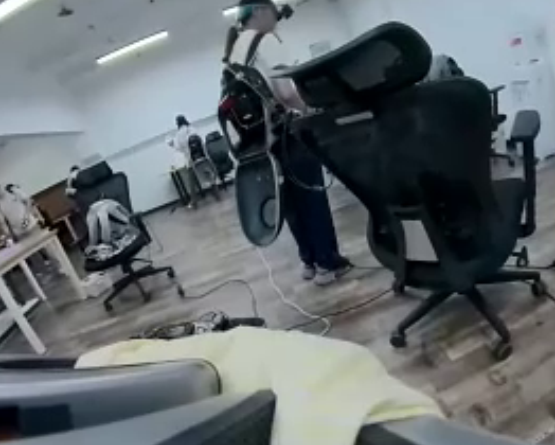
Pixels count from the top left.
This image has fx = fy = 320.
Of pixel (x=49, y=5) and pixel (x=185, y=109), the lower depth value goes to pixel (x=49, y=5).
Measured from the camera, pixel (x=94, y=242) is 2.28 metres away.
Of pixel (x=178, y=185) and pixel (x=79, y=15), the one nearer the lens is pixel (x=79, y=15).
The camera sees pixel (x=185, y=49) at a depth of 4.91 metres.
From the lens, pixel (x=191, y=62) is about 4.99 metres away.
